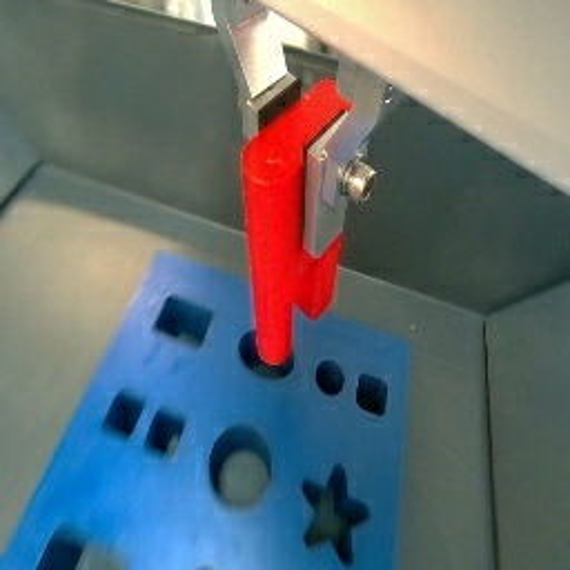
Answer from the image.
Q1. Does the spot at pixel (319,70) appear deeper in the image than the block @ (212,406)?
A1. Yes.

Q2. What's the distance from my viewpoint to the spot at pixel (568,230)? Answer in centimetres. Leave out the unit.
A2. 29.0

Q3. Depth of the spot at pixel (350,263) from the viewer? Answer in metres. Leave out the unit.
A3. 0.376

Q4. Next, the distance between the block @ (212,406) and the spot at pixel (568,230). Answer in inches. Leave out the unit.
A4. 12.3

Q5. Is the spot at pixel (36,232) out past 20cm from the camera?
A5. Yes.

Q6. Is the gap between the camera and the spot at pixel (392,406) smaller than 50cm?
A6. Yes.

